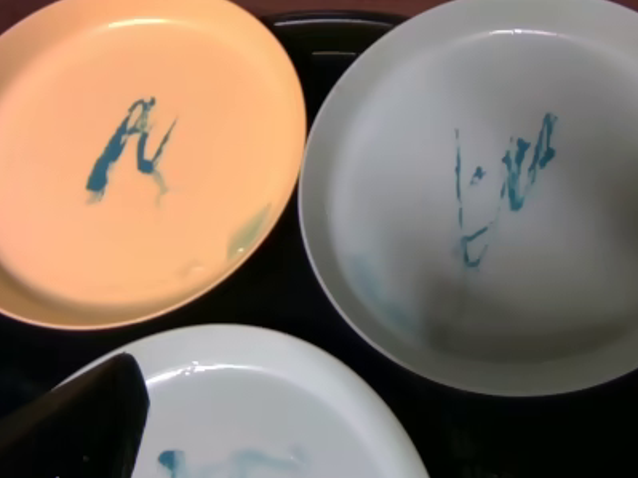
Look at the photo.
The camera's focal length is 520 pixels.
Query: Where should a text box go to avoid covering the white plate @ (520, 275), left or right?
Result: left
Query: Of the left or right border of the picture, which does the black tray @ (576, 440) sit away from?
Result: left
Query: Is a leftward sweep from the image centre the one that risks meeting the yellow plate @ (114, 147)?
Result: yes
